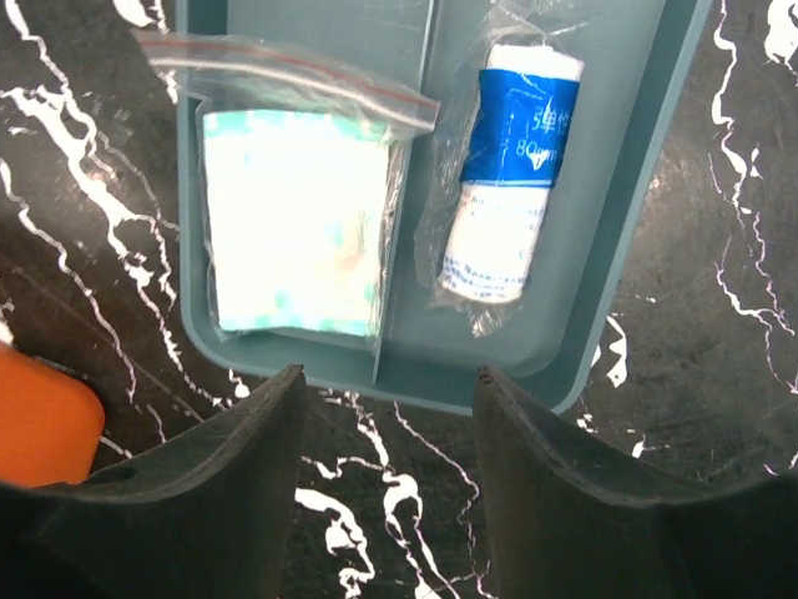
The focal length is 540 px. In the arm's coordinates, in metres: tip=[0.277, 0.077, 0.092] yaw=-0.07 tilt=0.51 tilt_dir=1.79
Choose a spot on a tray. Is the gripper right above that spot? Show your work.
Tray: at (403, 38)
Going straight down, the gripper lands at: (417, 280)
Gap right in the picture ~ -0.006 m
Gap up in the picture ~ 0.090 m
Picture right, in the arm's axes = (cos(yaw), sin(yaw)) = (cos(-0.07), sin(-0.07)) = (0.998, -0.070)
Picture up, in the arm's axes = (-sin(yaw), cos(yaw)) = (0.070, 0.998)
Move = gap right * picture right + gap up * picture up = -0.006 * (0.998, -0.070) + 0.090 * (0.070, 0.998) = (0.000, 0.090) m
Goal = tip + move = (0.277, 0.077) + (0.000, 0.090) = (0.277, 0.167) m
Distance to move = sqrt(0.000**2 + 0.090**2) = 0.090 m
Lined up (within 0.02 m)? 0.090 >= 0.02, so no
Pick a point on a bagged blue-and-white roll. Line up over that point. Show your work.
Bagged blue-and-white roll: at (531, 75)
Going straight down, the gripper lands at: (417, 280)
Gap right in the picture ~ 0.036 m
Gap up in the picture ~ 0.077 m
Picture right, in the arm's axes = (cos(yaw), sin(yaw)) = (cos(-0.07), sin(-0.07)) = (0.998, -0.070)
Picture up, in the arm's axes = (-sin(yaw), cos(yaw)) = (0.070, 0.998)
Move = gap right * picture right + gap up * picture up = 0.036 * (0.998, -0.070) + 0.077 * (0.070, 0.998) = (0.041, 0.074) m
Goal = tip + move = (0.277, 0.077) + (0.041, 0.074) = (0.318, 0.151) m
Distance to move = sqrt(0.041**2 + 0.074**2) = 0.085 m
Lined up already (within 0.02 m)? 0.085 >= 0.02, so no
